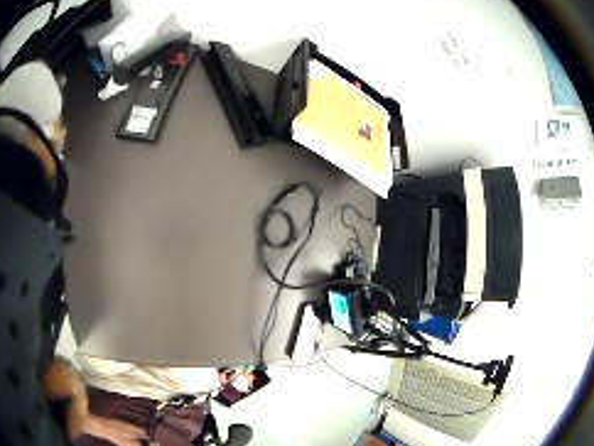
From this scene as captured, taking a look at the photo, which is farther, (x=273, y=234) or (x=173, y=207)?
(x=273, y=234)

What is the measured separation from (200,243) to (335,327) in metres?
0.39

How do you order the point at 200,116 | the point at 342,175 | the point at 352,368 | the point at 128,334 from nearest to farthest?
the point at 128,334
the point at 200,116
the point at 342,175
the point at 352,368

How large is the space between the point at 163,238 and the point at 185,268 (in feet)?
0.21

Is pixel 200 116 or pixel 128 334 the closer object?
pixel 128 334

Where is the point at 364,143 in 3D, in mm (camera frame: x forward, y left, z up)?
(396, -156, 181)

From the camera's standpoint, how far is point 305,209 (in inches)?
16.77

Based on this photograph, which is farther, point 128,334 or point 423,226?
point 423,226

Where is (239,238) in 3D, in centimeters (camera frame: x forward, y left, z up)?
(34.0, 10.9, -3.0)

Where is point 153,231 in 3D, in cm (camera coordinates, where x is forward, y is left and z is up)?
(25.5, 24.0, -1.4)

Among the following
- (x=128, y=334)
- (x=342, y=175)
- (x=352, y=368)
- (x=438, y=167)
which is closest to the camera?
(x=128, y=334)

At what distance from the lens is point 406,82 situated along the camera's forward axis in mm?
377

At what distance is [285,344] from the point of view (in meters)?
0.38

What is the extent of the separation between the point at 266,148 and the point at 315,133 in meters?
0.12

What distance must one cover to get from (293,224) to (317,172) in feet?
0.48

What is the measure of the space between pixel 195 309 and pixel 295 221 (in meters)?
0.27

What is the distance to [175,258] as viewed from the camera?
0.27 m

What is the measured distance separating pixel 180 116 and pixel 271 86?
23.7cm

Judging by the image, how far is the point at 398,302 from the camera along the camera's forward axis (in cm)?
73.1

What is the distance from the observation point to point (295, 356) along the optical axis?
1.240 ft

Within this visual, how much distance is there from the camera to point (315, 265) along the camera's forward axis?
0.43m

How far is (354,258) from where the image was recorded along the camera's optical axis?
50.1 centimetres

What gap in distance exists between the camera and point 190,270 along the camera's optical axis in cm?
28.6
